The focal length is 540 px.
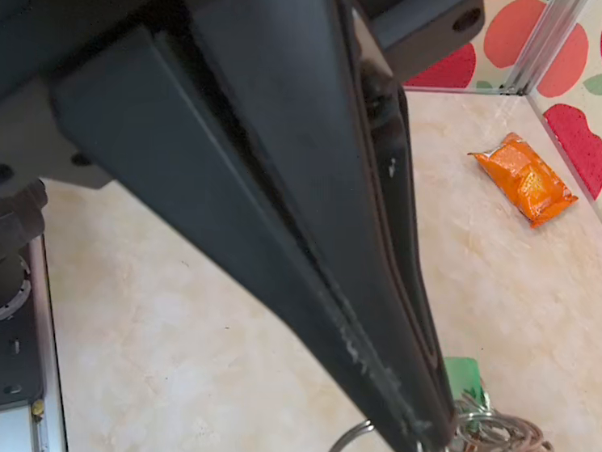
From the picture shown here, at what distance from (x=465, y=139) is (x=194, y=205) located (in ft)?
2.483

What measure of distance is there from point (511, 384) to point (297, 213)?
0.550 meters

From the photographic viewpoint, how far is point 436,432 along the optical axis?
0.304 ft

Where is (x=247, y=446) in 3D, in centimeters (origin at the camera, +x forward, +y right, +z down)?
(48.3, -4.1, 17.8)

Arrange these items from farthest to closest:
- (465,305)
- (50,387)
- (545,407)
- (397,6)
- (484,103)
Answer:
(484,103) → (465,305) → (545,407) → (50,387) → (397,6)

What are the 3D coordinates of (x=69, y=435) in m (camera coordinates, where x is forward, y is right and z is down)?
(0.470, -0.169, 0.153)

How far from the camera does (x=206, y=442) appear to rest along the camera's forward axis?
481 mm

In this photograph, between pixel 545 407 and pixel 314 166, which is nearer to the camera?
pixel 314 166

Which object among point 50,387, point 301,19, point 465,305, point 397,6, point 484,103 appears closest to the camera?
point 301,19

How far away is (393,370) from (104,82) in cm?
6.1

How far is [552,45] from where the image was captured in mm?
870

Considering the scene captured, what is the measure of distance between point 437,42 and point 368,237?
0.205 feet

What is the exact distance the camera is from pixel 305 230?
0.298ft

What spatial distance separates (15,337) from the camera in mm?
502

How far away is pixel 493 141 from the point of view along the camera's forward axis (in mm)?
805

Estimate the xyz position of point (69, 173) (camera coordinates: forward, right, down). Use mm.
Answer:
(120, -41, -9)

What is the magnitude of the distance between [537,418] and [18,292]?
0.500 m

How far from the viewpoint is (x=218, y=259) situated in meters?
0.094

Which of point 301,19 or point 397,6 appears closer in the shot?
point 301,19

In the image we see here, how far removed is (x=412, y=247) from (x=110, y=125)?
2.35 inches

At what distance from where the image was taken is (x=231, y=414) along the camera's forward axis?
0.498 meters

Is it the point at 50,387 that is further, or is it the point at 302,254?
the point at 50,387

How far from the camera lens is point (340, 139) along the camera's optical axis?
0.086 metres
